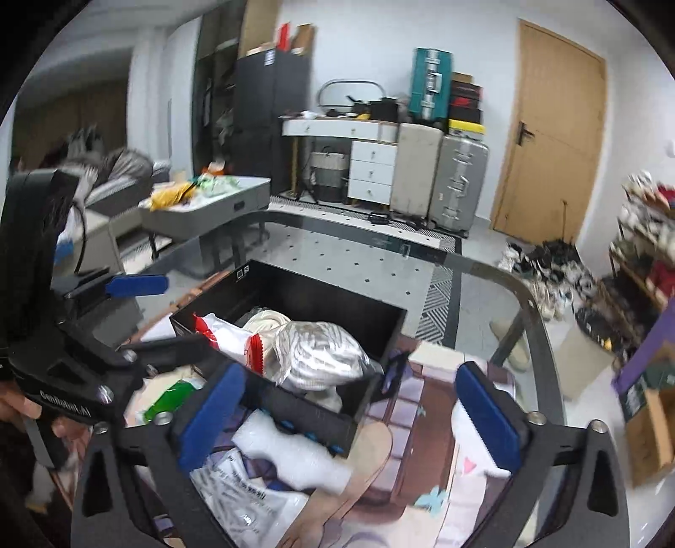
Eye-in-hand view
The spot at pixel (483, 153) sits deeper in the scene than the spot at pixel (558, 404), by 4 feet.
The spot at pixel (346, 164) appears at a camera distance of 6 feet.
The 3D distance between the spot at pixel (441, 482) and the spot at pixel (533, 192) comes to 8 feet.
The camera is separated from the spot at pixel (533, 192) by 6 feet.
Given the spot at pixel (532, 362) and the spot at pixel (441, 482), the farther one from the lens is the spot at pixel (532, 362).
